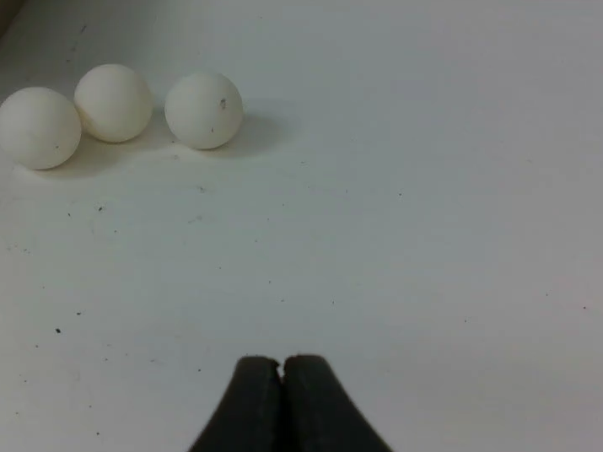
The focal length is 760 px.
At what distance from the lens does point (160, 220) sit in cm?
35.8

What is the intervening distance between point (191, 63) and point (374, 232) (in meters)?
0.182

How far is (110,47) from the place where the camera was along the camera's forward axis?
0.480 meters

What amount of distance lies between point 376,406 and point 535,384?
63mm

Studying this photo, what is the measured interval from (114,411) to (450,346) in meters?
0.133

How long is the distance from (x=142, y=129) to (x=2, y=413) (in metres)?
0.175

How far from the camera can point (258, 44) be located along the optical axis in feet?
1.608

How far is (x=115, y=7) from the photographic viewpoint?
1.720 feet

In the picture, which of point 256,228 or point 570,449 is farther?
point 256,228

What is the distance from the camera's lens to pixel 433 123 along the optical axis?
0.429 m

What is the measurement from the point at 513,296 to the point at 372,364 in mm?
74

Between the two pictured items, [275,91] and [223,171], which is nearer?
[223,171]

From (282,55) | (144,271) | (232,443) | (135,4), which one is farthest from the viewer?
(135,4)

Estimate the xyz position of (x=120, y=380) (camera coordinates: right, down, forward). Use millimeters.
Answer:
(-69, 59, 288)

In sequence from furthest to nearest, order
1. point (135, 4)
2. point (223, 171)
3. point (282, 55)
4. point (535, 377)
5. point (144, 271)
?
point (135, 4), point (282, 55), point (223, 171), point (144, 271), point (535, 377)

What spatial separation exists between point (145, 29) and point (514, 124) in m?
0.244

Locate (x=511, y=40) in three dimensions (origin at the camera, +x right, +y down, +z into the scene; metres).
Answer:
(0.136, -0.120, 0.504)

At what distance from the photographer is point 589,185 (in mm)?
391

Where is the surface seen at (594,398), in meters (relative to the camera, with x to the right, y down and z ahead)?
(0.108, 0.064, 0.293)

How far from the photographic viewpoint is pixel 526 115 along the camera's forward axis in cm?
43.8

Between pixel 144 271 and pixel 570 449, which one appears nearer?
pixel 570 449

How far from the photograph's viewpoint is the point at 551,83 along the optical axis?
46.6 centimetres

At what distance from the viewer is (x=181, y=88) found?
0.380 meters
